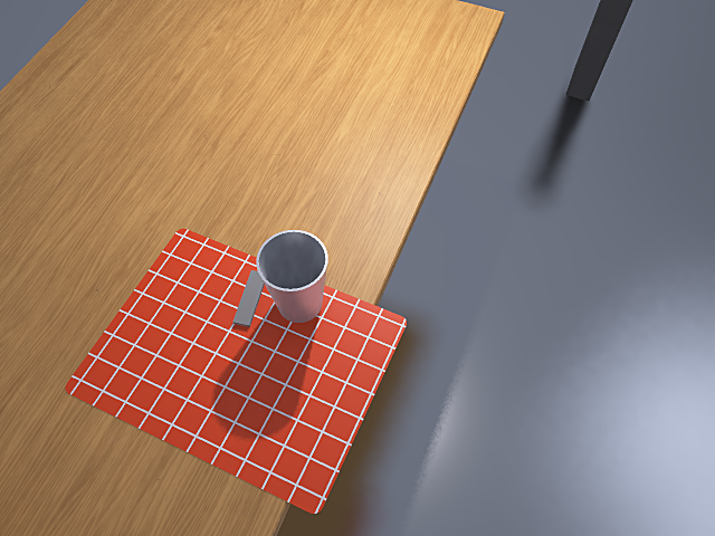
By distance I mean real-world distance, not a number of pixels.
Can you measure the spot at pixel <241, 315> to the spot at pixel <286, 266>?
About 8.8 cm.
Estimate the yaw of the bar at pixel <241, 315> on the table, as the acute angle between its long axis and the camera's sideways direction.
About 77 deg.
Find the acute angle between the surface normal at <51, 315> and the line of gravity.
About 0 deg.
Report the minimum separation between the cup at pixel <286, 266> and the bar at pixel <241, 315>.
About 2.4 cm.
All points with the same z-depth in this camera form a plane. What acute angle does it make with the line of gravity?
About 60 deg.
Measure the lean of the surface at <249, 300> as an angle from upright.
About 89 deg.
